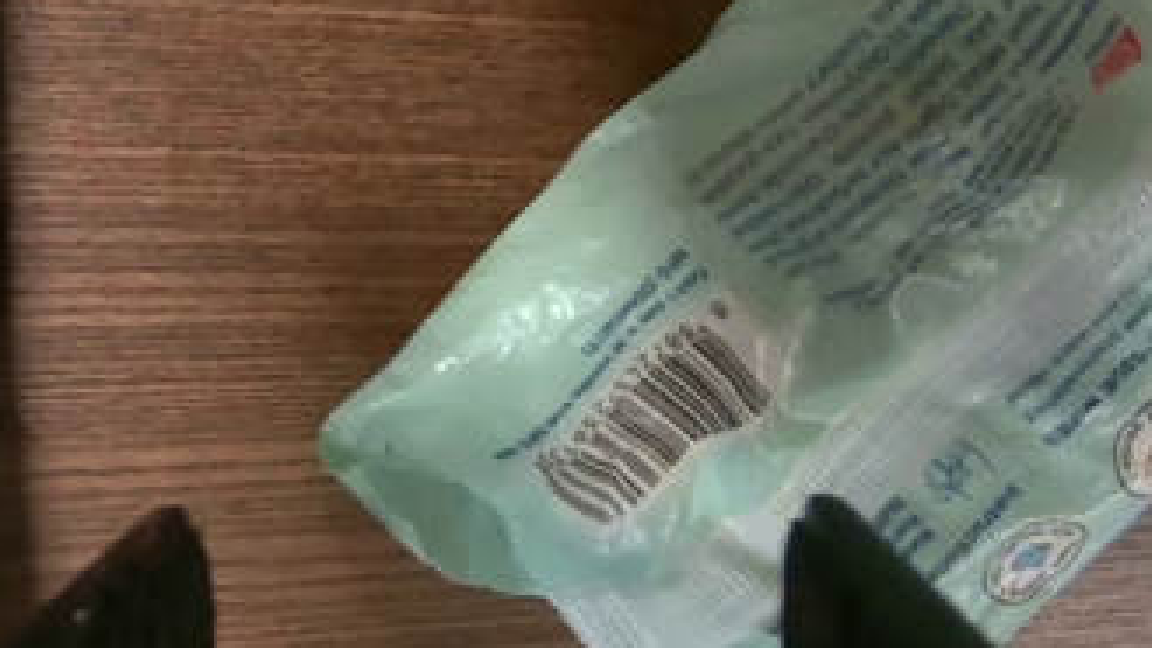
To place the barcode @ <688, 397> at the pale green wipes pack @ <936, 257>, the robot would have to move it horizontally to the right in the image.
The answer for where the pale green wipes pack @ <936, 257> is vertically in the image relative to the barcode @ <688, 397> is up.
